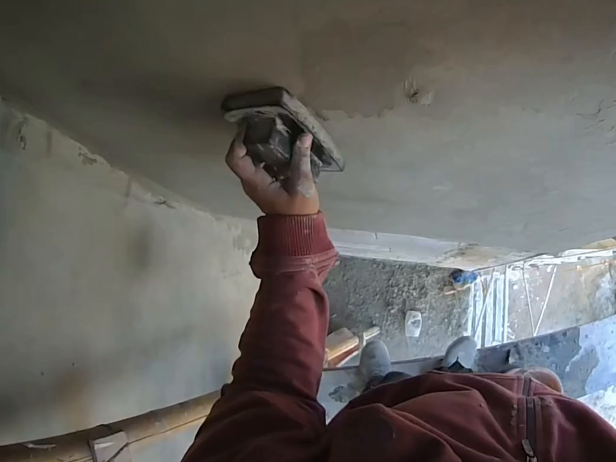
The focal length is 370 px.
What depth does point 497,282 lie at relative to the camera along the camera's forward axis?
332.2 cm

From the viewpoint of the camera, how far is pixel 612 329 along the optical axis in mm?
1025

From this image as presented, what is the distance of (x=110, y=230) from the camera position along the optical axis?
0.70 m

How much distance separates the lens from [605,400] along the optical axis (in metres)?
4.31

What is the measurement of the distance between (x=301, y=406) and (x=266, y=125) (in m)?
0.27

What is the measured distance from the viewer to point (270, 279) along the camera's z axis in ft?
1.27

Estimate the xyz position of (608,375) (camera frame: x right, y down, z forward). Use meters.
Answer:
(1.136, 0.634, 1.000)

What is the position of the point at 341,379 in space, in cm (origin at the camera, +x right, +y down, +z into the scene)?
(9.4, 52.1, 120.2)

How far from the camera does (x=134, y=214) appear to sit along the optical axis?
2.510 ft

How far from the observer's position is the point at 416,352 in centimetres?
209.8

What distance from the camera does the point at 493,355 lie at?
1126mm

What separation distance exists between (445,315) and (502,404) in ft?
6.43

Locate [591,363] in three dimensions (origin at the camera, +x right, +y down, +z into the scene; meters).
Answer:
(1.048, 0.566, 1.028)

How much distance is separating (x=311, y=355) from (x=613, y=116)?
380mm

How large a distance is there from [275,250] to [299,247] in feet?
0.09

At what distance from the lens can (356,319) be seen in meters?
2.17

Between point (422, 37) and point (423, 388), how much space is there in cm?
34.7
